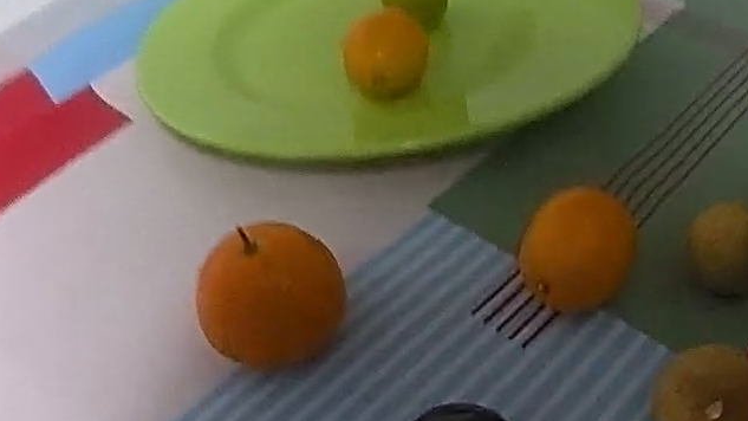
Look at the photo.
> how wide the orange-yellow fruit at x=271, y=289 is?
3.8 cm
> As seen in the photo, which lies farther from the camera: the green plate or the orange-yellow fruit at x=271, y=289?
The green plate
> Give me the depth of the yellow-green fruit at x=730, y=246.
17.9 cm
